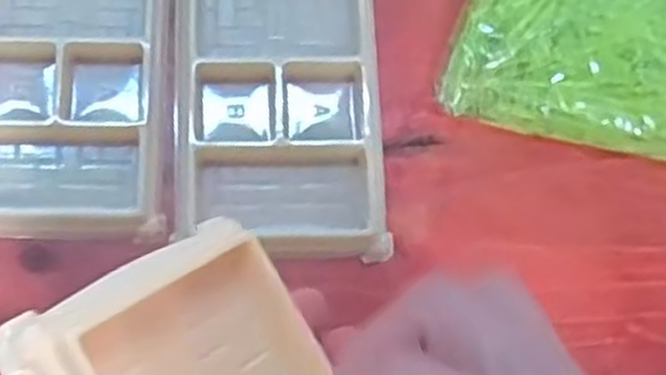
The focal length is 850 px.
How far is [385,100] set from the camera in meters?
0.33

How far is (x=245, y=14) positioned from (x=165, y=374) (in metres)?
0.17

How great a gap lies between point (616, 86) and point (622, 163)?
0.03 m

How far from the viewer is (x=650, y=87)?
1.041 ft

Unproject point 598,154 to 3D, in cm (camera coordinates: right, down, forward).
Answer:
(10.2, -1.3, 33.6)

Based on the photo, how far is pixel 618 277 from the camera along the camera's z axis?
1.065ft

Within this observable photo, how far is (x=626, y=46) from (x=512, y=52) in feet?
0.13

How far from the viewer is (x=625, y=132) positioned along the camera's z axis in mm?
323

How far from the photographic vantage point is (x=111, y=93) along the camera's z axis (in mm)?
320

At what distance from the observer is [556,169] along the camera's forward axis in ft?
1.09

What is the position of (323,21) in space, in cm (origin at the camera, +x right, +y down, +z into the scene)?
(-0.4, -6.6, 33.7)

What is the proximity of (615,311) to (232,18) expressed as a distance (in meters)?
0.18

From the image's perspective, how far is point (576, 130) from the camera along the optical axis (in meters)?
0.33

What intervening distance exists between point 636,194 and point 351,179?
0.11m

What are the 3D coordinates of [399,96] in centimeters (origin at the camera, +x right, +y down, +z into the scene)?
(2.6, -3.6, 33.4)

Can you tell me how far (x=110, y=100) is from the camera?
1.047ft

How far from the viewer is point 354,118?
1.060 ft

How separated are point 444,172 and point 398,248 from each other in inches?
1.39
